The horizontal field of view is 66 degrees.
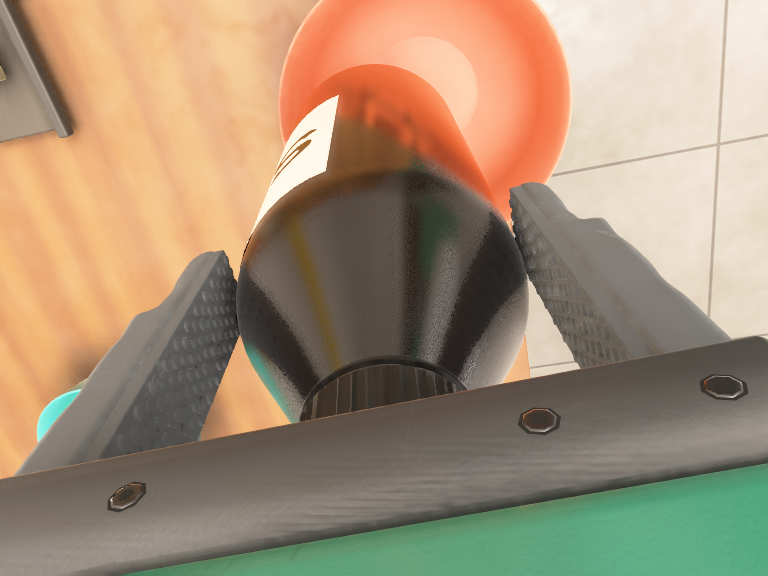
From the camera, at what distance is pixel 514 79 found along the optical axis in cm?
38.1

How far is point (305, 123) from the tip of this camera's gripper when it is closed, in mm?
82

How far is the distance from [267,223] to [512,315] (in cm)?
7.2

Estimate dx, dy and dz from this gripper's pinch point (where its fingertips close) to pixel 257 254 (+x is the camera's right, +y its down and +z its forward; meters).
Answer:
(-0.031, 0.002, -0.025)

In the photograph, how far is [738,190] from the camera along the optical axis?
4.096ft

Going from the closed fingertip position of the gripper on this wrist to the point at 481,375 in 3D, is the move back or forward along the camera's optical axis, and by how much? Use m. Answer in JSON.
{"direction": "back", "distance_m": 0.045}

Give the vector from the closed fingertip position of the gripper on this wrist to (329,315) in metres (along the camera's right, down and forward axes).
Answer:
(-0.009, 0.017, -0.049)

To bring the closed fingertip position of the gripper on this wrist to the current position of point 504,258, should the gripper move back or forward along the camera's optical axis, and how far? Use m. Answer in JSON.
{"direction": "back", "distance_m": 0.026}

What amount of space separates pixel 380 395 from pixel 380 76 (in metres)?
0.194

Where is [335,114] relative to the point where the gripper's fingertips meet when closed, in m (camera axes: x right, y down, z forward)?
(-0.015, -0.055, 0.037)

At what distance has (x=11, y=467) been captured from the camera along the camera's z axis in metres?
0.614

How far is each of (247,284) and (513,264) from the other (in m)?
0.074

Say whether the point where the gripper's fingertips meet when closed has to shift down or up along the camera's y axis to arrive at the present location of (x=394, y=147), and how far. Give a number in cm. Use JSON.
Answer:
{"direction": "up", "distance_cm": 3.2}

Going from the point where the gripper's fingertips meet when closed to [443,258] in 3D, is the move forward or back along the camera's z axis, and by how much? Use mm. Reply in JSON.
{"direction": "back", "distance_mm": 40}

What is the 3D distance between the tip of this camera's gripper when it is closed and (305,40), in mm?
202

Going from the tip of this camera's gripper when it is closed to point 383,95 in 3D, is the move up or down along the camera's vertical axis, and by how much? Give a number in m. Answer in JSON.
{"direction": "up", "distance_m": 0.067}

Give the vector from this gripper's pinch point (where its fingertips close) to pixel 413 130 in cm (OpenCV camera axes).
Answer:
(1.4, -4.2, 1.2)

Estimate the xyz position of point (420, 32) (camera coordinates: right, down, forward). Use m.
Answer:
(0.024, -0.166, 0.382)

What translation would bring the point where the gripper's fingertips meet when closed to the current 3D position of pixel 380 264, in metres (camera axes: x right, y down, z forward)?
(0.003, 0.005, -0.045)

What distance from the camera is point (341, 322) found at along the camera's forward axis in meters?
0.135
